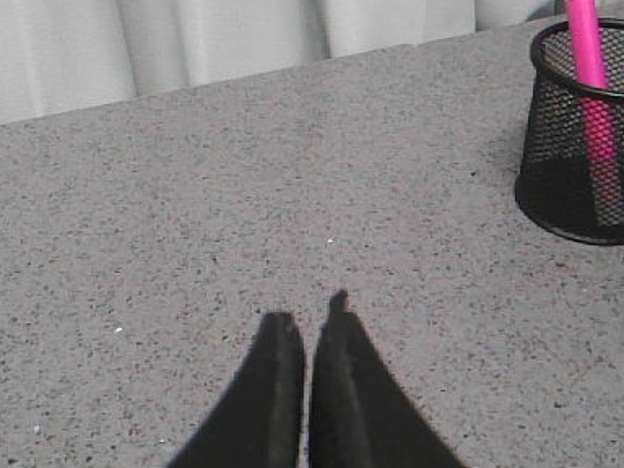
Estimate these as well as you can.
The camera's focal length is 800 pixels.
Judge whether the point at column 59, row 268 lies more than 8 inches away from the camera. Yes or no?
Yes.
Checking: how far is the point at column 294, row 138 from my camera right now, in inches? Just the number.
20.5
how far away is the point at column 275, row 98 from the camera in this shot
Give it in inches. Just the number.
22.0
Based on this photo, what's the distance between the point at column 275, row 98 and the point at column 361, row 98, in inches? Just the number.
2.4
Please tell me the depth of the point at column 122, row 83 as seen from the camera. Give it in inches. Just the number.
21.7
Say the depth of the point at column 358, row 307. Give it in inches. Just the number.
15.9
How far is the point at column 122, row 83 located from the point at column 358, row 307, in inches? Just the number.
10.1
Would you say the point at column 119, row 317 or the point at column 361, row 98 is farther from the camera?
point at column 361, row 98
